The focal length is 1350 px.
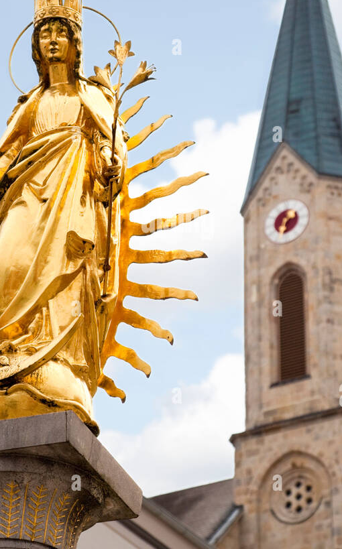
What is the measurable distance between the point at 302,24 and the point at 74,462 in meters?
42.9

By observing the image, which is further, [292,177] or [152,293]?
[292,177]

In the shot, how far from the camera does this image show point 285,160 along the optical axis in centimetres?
4349

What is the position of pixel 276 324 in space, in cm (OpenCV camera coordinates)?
(325, 153, 4145)

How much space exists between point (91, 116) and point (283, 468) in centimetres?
3184

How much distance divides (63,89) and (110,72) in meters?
0.47

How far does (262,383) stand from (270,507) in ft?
12.4

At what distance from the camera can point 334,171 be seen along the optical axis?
42.6 m

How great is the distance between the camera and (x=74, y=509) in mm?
6893

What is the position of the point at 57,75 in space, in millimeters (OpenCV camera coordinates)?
(-714, -1251, 8446)

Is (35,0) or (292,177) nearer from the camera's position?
(35,0)

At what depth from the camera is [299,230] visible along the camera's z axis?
42.0 meters

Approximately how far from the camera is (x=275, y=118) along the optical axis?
45874 millimetres

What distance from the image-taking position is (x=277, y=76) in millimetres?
46973

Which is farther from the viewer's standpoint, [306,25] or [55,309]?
[306,25]

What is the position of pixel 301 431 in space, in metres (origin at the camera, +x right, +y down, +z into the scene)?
(3.77, 4.53, 38.96)

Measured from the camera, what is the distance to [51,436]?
6.56 m

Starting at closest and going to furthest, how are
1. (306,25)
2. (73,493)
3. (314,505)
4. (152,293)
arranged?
(73,493) → (152,293) → (314,505) → (306,25)

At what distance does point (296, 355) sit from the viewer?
40.5 metres

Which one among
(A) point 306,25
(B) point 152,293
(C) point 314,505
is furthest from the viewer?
(A) point 306,25

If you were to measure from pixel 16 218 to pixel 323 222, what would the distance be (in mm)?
34315

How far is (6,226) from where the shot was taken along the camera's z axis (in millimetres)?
7666

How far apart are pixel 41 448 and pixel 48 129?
2342 millimetres
